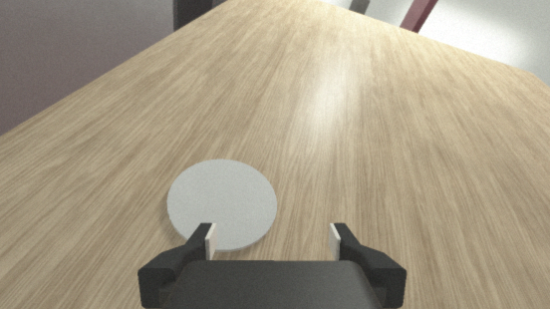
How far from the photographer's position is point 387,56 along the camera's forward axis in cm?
61.0

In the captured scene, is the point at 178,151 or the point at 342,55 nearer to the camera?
the point at 178,151

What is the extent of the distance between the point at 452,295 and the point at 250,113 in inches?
10.62

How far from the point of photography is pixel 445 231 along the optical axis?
0.262 metres

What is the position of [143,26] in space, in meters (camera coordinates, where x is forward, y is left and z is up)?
(0.850, 0.428, 0.419)

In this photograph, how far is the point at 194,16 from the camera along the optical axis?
2.438m

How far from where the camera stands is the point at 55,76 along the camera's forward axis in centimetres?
60.2

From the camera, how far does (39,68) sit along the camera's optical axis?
0.560 meters

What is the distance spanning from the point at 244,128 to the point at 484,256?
278 millimetres

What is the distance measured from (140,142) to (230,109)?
4.40 inches

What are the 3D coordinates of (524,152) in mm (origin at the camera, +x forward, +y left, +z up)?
(431, -417, 4)

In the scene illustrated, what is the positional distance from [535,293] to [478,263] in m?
0.052

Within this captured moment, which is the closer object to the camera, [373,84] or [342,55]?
[373,84]

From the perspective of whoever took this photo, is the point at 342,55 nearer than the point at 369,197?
No

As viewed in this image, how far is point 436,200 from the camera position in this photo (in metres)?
0.292

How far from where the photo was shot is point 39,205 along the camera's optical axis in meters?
0.186

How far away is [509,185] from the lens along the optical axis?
0.349 meters
